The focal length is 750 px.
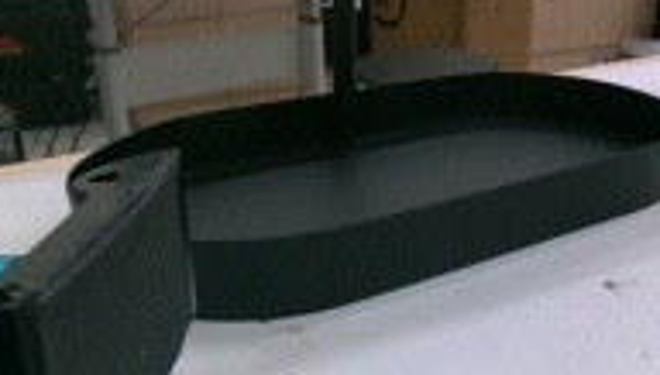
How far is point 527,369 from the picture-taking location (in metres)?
0.23

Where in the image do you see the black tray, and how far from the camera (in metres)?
[431,173], 0.380 metres

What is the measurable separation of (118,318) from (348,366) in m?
0.16

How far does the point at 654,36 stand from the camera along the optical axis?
319.8cm

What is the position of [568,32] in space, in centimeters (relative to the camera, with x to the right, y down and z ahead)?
(102.9, -66.4, 310.3)

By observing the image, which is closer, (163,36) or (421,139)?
(421,139)

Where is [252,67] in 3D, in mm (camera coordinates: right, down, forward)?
(-206, -329, 2059)

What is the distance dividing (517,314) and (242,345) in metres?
0.09

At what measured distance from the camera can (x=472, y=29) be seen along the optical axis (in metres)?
2.22

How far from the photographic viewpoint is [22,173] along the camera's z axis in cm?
41.0

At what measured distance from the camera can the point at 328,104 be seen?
0.41 metres

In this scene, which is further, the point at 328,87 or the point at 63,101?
the point at 63,101

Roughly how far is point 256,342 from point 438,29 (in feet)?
7.12

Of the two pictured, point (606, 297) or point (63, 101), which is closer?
point (606, 297)

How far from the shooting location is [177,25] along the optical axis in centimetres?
193.4

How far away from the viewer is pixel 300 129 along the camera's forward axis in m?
0.41

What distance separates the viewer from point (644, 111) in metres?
0.39

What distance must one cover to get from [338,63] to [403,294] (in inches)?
6.32
